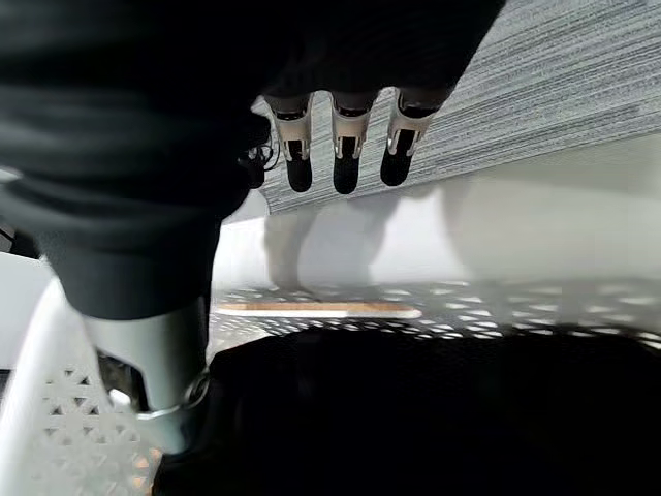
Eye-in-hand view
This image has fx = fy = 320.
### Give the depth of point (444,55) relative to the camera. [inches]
Roughly 2.8 in

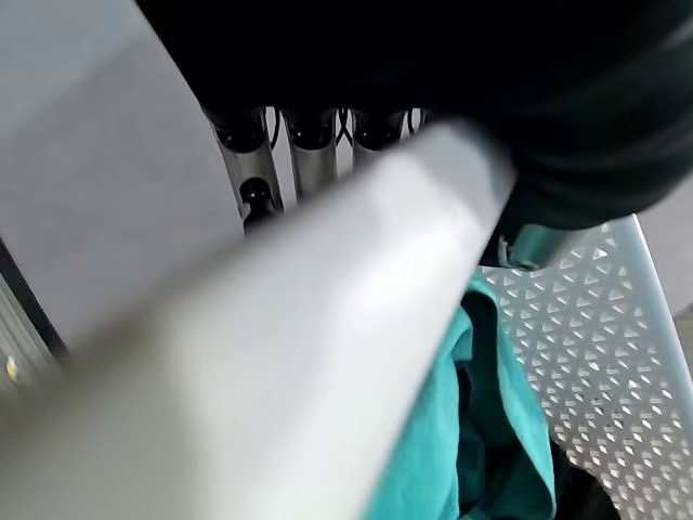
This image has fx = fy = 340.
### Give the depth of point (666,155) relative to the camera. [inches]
Roughly 2.2 in

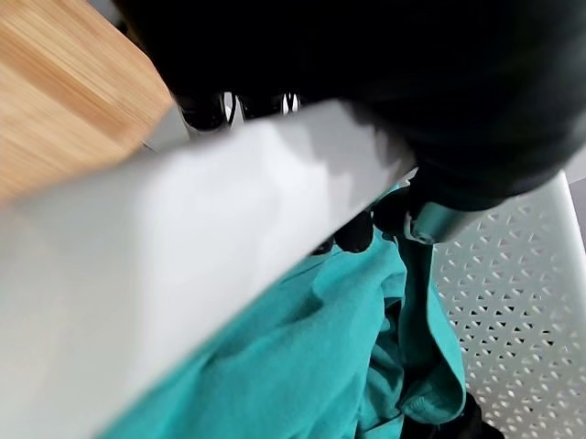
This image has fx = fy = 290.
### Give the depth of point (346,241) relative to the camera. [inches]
Roughly 4.5 in

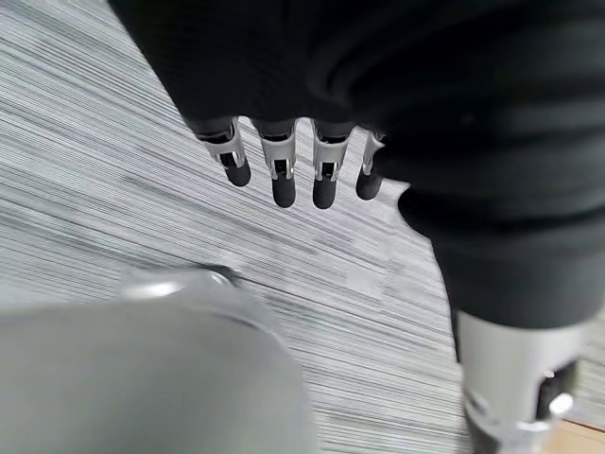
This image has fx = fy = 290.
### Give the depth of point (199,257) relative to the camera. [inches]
Roughly 19.3 in

